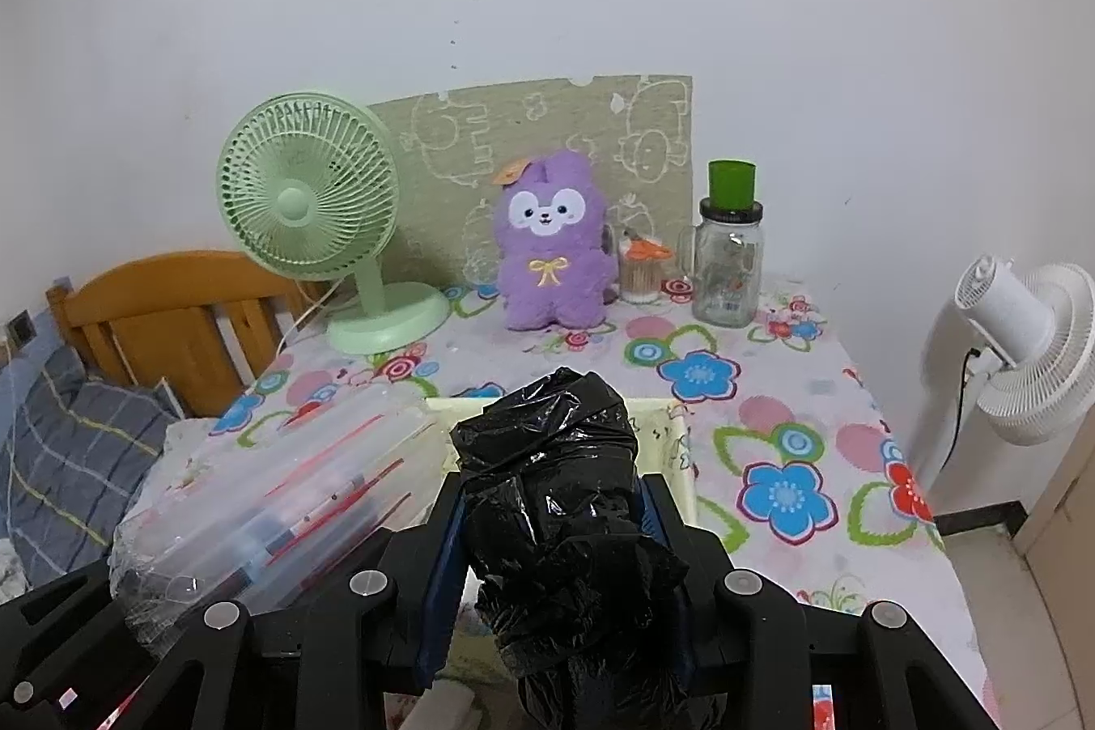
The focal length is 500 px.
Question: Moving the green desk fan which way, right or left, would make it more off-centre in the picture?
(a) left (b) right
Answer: a

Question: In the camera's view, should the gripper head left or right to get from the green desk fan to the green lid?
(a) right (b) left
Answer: a

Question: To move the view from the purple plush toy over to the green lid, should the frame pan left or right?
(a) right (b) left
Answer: a

